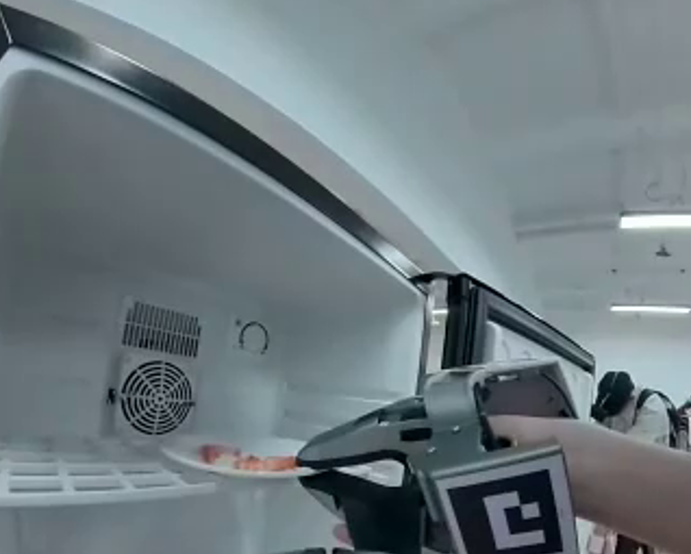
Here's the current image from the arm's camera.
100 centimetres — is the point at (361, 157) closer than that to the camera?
No

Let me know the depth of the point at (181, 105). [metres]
0.161 metres

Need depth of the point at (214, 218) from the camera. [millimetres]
226 millimetres

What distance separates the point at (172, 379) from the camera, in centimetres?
31.8 centimetres

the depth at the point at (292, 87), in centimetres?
142.5 centimetres

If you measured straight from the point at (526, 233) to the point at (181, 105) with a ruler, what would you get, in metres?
4.534 metres

